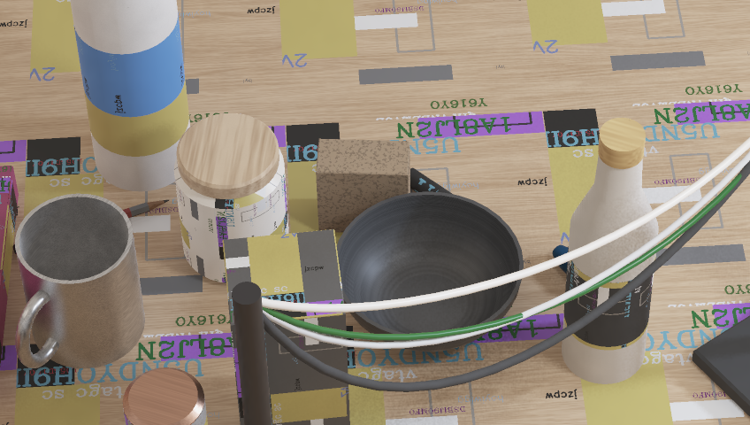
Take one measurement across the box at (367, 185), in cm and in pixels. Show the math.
Physical span: about 6.8 cm
Opposite edges: (317, 185), (409, 185)
Span in the image = 409 - 317 = 92 px
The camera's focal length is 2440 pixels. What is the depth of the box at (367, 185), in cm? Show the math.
Depth = focal length * physical span / span in the image = 2440 * 6.8 / 92 = 180.3 cm
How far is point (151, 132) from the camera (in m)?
1.817
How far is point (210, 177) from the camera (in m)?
1.726
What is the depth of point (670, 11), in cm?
198.2
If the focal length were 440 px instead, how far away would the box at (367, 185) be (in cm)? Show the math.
Depth = focal length * physical span / span in the image = 440 * 6.8 / 92 = 32.5 cm
